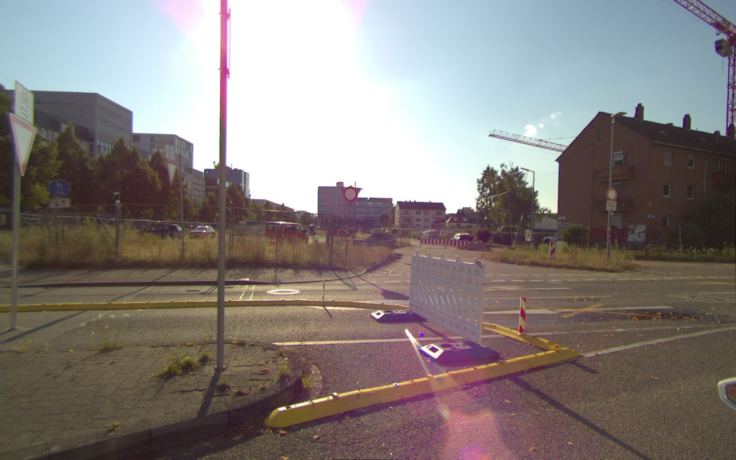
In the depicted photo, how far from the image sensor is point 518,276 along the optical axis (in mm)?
12862

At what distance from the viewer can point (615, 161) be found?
3393 centimetres

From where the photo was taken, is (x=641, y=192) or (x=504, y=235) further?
(x=504, y=235)

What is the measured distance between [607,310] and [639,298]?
7.19 feet

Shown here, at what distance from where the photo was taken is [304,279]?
35.6 feet

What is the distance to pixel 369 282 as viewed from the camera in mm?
10713

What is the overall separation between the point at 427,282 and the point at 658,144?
38136mm

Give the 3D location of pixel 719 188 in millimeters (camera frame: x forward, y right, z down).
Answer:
(37641, 34798, -4217)

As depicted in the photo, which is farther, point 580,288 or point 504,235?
point 504,235

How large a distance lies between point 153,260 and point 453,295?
10.9 metres

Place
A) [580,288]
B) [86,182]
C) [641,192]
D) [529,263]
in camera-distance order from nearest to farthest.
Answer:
[580,288]
[529,263]
[641,192]
[86,182]

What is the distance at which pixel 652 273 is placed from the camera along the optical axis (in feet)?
48.4

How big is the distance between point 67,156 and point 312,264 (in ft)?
140

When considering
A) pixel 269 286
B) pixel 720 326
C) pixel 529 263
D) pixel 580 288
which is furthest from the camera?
pixel 529 263

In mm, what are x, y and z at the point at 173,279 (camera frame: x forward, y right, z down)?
(9812, -5128, 1167)

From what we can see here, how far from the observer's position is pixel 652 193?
33.5 metres

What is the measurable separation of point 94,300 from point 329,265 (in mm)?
7822

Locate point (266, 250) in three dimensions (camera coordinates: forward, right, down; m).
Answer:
(13.35, -3.70, 0.58)

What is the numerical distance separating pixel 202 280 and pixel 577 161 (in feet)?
131

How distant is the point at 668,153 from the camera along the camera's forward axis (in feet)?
113

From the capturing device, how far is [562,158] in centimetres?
4082

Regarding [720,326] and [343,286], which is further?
[343,286]

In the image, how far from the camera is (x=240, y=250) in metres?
13.2
